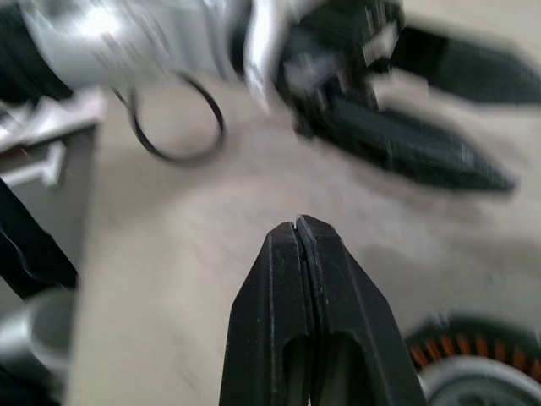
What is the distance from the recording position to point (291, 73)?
132 mm

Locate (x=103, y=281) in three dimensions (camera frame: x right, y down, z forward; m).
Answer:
(-0.089, 0.043, 0.182)

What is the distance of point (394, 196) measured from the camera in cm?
18.8

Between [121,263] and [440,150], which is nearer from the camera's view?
[440,150]

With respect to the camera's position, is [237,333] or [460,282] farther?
[460,282]

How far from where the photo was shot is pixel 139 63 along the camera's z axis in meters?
0.177

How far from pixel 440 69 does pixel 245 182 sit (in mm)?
121

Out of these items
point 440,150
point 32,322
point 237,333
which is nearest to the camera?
point 237,333

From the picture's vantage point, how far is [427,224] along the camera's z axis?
0.173 metres

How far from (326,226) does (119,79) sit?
16.1 centimetres

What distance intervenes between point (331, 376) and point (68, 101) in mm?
219

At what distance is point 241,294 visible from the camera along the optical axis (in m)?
0.069

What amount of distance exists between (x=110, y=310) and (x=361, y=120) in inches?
5.94

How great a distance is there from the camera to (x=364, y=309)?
0.062m

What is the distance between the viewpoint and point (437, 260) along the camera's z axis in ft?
0.525

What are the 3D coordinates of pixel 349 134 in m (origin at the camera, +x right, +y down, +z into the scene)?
(0.031, -0.025, 0.125)

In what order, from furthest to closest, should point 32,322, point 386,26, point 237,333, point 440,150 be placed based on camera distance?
1. point 32,322
2. point 386,26
3. point 440,150
4. point 237,333

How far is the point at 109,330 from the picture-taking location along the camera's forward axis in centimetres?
16.3

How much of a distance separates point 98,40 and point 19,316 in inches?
11.65

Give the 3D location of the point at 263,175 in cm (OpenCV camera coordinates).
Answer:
(-0.2, -1.7, 21.3)

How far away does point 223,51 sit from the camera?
15.9 centimetres

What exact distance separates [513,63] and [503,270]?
9.0 centimetres

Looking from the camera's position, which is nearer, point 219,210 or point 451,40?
point 451,40
